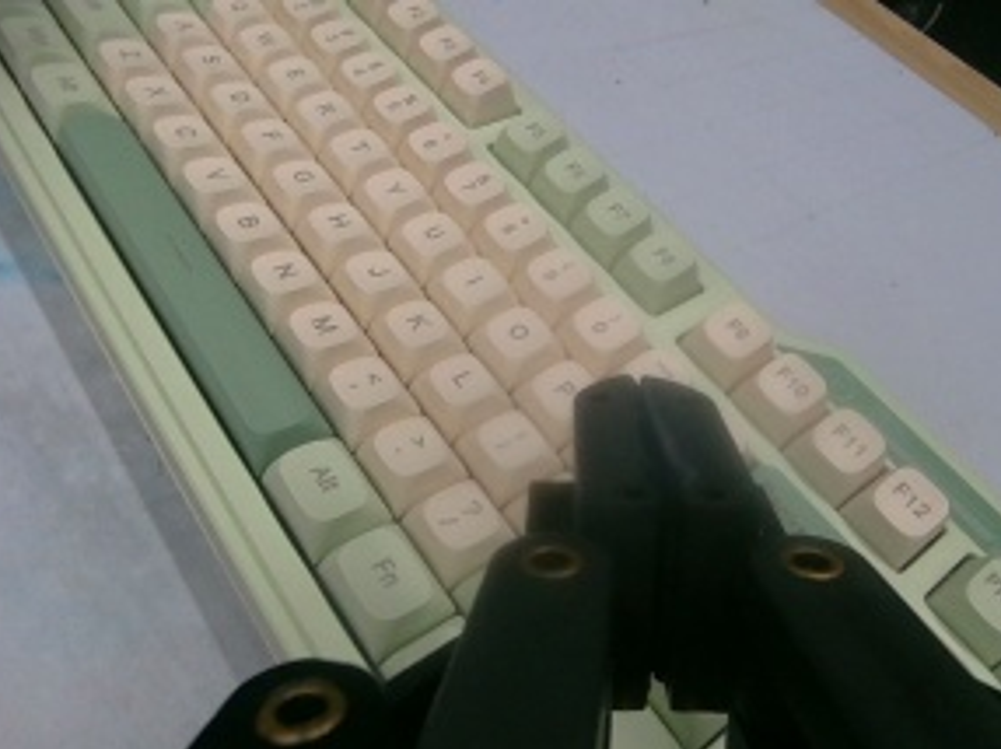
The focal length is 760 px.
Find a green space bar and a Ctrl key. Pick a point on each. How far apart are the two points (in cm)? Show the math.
Green space bar: at (260, 400), depth ≈ 15.8 cm
Ctrl key: at (393, 603), depth ≈ 13.9 cm
Difference across the image ≈ 5.0 cm
Depth difference = 15.8 - 13.9 = 1.9 cm
Total distance = √(difference across the image² + depth difference²) = √(5.0² + 1.9²) = 5.3 cm
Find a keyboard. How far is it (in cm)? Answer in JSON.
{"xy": [369, 264], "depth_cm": 18.5}
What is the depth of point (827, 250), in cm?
28.2
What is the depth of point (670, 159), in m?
0.294
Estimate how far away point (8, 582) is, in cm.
15.3
